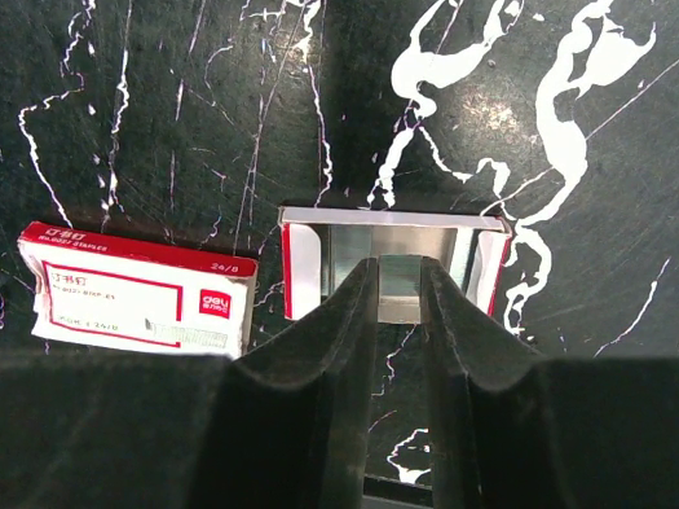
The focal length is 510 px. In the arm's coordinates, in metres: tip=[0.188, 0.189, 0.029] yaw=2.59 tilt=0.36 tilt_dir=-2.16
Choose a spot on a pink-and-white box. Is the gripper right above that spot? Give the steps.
Pink-and-white box: at (109, 290)
Where the gripper would land: (398, 250)
Offset right in the picture ≈ -0.089 m
Offset up in the picture ≈ -0.009 m
Picture right, in the arm's axes = (cos(yaw), sin(yaw)) = (cos(2.59), sin(2.59)) = (-0.852, 0.524)
Picture up, in the arm's axes = (-sin(yaw), cos(yaw)) = (-0.524, -0.852)
Move = offset right * picture right + offset up * picture up = -0.089 * (-0.852, 0.524) + (-0.009) * (-0.524, -0.852) = (0.081, -0.039) m
New position = tip + move = (0.188, 0.189) + (0.081, -0.039) = (0.269, 0.150) m
Length of the move = sqrt(0.081^2 + (-0.039)^2) = 0.090 m
Lined up (within 0.02 m)? 0.090 >= 0.02, so no
